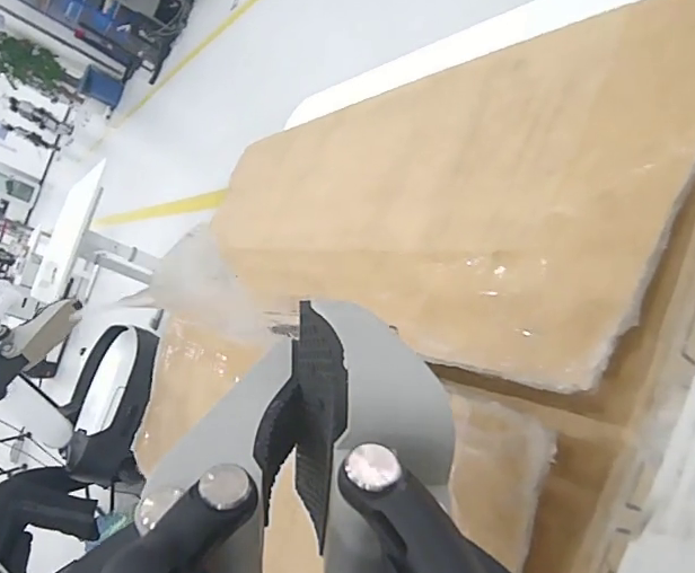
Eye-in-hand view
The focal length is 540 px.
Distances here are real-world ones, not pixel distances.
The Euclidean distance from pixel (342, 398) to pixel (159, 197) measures 373 cm.
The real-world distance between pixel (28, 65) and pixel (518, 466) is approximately 674 cm.
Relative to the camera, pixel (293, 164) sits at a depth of 31 cm.
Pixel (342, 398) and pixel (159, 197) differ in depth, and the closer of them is pixel (342, 398).
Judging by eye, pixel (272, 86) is 267 cm from the camera.
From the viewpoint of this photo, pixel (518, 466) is 13 cm away.
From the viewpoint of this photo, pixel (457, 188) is 19 cm away.
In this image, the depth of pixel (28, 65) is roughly 549 cm.
